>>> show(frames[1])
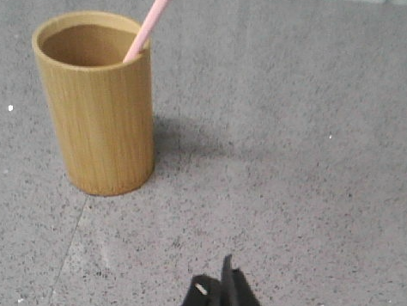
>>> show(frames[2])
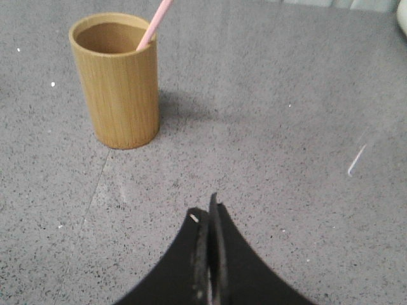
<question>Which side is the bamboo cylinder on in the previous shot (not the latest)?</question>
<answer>left</answer>
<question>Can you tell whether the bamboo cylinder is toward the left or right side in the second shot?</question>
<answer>left</answer>
